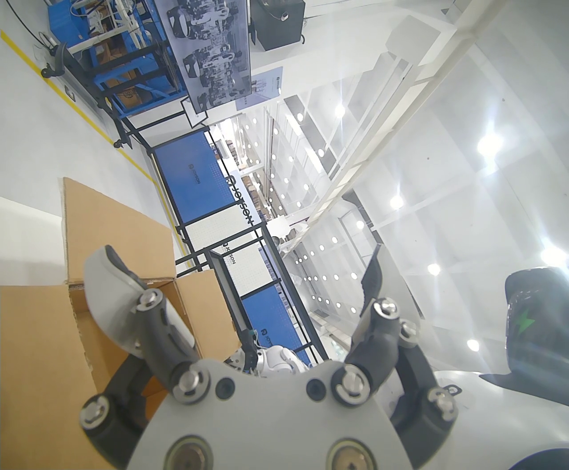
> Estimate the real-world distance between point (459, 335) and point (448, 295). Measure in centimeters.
It's about 94.8 centimeters.
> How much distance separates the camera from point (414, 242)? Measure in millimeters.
It's 4867 millimeters away.
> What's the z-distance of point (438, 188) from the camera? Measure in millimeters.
That's 4121 millimeters.
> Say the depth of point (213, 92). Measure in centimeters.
Maybe 249.8 centimeters.
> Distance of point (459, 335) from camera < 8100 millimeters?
Yes
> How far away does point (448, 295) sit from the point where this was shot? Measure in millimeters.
I'd say 4496 millimeters.
